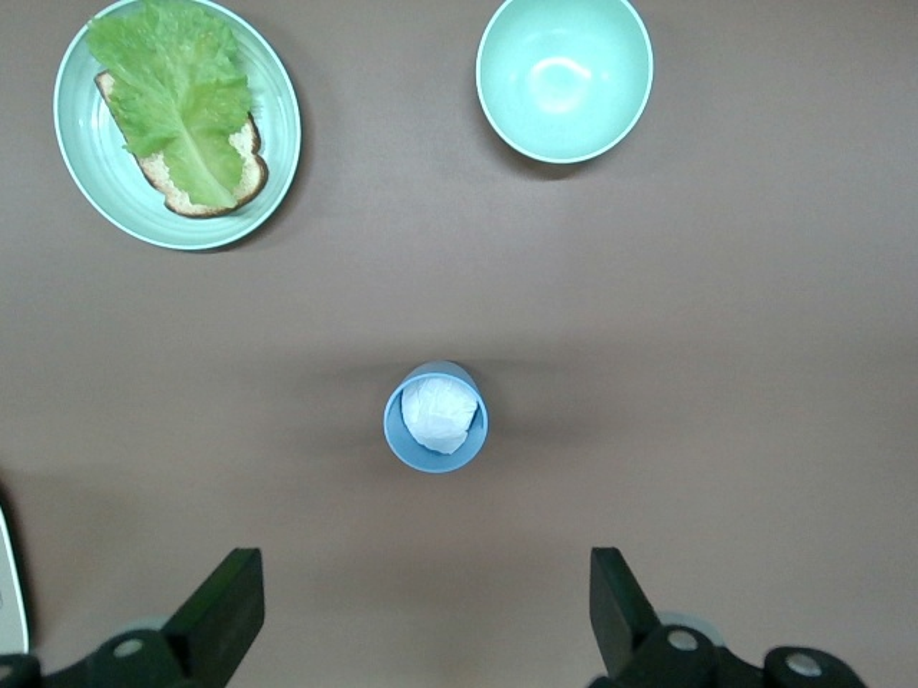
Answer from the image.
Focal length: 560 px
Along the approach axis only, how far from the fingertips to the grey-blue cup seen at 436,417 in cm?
30.1
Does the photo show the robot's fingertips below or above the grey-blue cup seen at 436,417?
below
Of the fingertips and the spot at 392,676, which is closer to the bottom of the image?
the spot at 392,676
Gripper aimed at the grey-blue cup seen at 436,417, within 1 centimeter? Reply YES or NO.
NO
